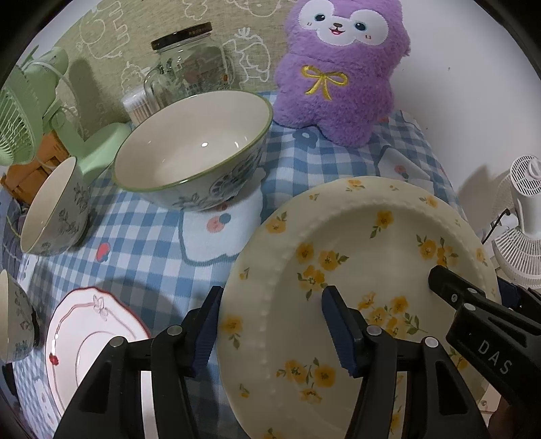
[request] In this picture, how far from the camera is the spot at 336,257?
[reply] 12.9 centimetres.
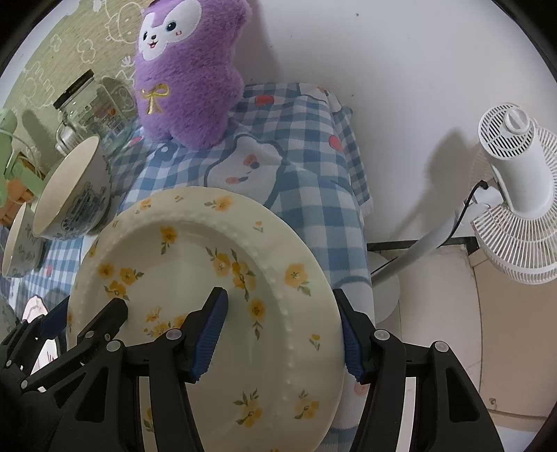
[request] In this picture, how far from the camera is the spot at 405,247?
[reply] 81.8 centimetres.
